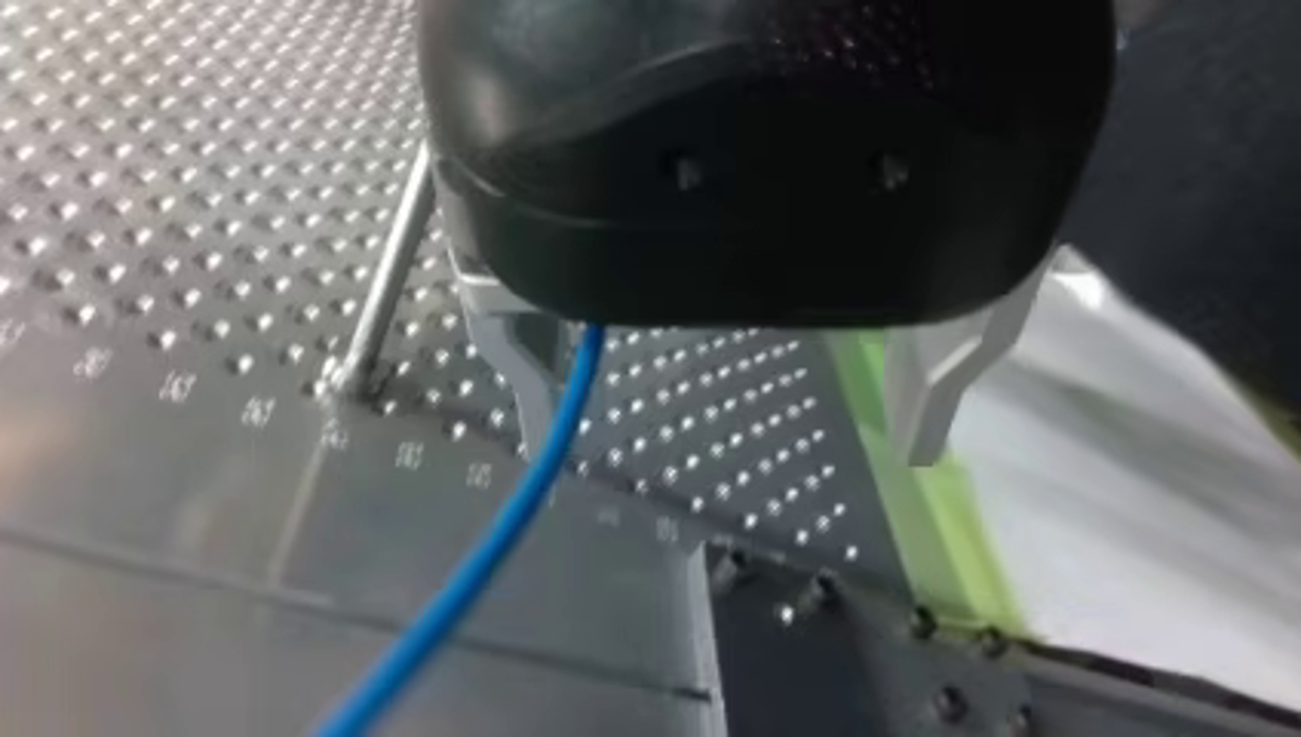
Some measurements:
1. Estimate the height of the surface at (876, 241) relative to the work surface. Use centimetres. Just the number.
15.5
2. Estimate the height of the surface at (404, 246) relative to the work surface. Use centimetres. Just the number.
4.9
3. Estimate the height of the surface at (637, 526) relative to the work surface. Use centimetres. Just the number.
0.0
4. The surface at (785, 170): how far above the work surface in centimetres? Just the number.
15.8
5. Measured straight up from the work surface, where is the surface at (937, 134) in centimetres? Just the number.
16.6
